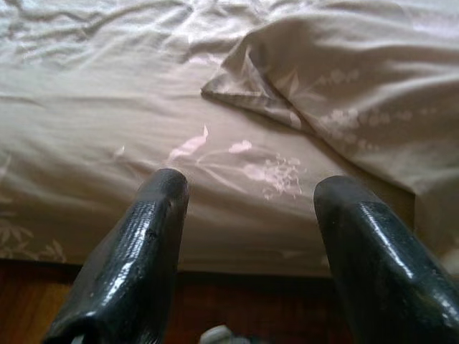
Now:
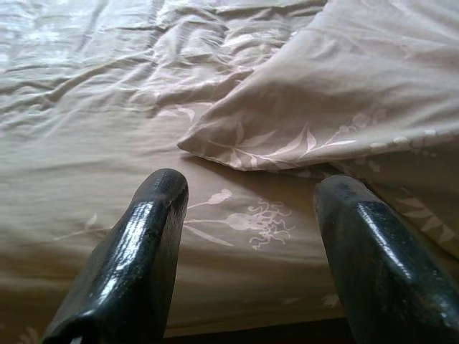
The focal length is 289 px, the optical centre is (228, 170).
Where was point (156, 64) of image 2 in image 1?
[192, 9]
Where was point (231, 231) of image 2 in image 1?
[247, 179]
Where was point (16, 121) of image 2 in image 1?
[53, 49]
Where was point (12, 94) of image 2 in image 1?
[49, 22]
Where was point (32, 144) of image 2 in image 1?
[67, 74]
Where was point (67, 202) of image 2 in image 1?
[97, 132]
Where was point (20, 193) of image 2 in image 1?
[55, 118]
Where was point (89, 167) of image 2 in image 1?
[120, 102]
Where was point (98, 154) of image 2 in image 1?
[129, 91]
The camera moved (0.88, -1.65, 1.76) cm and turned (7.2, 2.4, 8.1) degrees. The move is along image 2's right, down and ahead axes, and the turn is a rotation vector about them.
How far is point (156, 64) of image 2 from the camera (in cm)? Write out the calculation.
Same point in image 1: (192, 9)
Lens distortion: small
With the camera's turn undone = (192, 9) rotated by (-7.2, -2.4, -8.1) degrees = (163, 60)
Disparity in x = 163 - 156 = 7 px, too small to triangulate
Estimated depth ≈ 52.6 cm
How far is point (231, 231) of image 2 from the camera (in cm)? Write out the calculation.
Same point in image 1: (247, 179)
Lens distortion: small
With the camera's turn undone = (247, 179) rotated by (-7.2, -2.4, -8.1) degrees = (239, 214)
Disparity in y = 214 - 231 = -17 px
Pixels from centre = 214 - 170 = 44 px
Depth = (focal length · move down - pixels from centre · move ahead) / disparity = (289 · (-1.65) - 44 · 1.76) / (-17) = (-476.85 - 77.44) / (-17) = -554.29 / (-17) = 32.6 cm
